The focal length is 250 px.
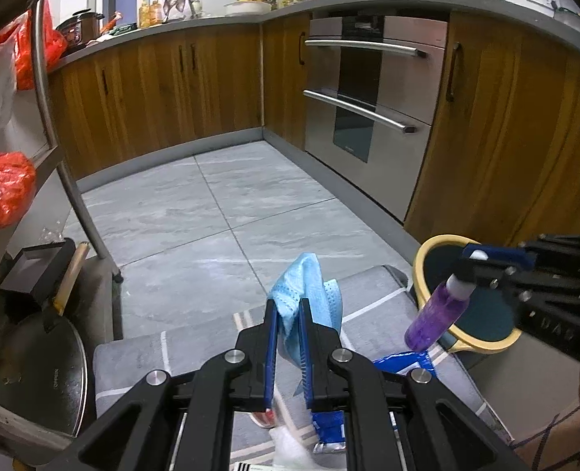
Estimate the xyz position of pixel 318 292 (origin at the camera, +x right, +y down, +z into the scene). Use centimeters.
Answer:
(1.4, 2.8, 12.2)

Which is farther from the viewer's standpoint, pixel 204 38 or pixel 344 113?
pixel 204 38

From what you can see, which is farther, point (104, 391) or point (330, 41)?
point (330, 41)

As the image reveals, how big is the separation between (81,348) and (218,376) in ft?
1.36

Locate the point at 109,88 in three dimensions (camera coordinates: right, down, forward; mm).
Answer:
(-880, -743, 844)

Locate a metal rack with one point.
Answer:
(43,103)

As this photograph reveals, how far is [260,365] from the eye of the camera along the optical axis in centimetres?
7.2

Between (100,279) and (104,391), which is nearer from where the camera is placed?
(104,391)

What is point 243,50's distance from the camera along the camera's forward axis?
107.4 centimetres

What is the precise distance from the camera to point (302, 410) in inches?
9.87

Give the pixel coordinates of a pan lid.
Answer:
(37, 380)

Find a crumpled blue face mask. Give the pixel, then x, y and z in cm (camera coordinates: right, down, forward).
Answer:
[305,290], at (0.8, 2.6, 12.0)

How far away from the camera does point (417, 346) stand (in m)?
0.20

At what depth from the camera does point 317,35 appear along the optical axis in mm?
716

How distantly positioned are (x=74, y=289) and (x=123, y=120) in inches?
37.13

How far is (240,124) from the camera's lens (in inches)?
53.64

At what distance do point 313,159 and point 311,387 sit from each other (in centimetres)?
108.5

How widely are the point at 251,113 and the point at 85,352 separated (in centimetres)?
140.8

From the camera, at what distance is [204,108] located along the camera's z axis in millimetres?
1195

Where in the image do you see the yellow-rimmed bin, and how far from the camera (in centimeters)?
[429, 256], 43.6 centimeters

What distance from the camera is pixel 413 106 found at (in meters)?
0.54

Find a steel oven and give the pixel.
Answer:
(371,96)
